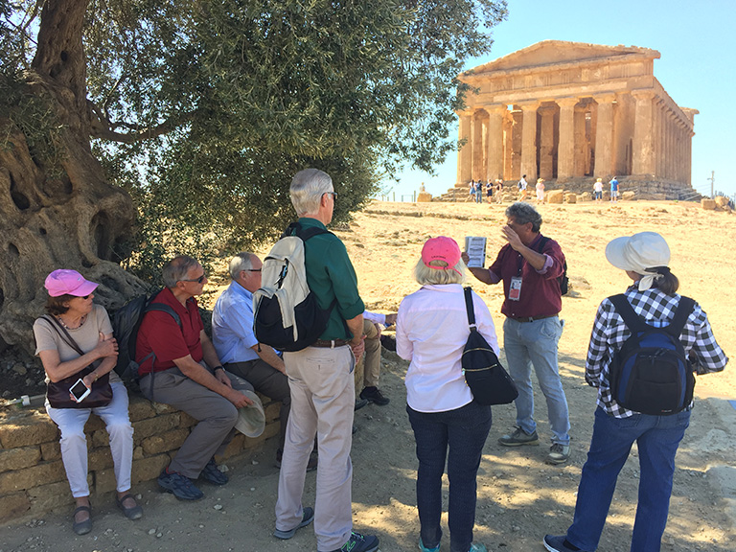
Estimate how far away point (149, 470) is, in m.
4.379
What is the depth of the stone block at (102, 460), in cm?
416.0
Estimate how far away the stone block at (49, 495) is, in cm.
400.0
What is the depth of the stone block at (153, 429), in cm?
436.7
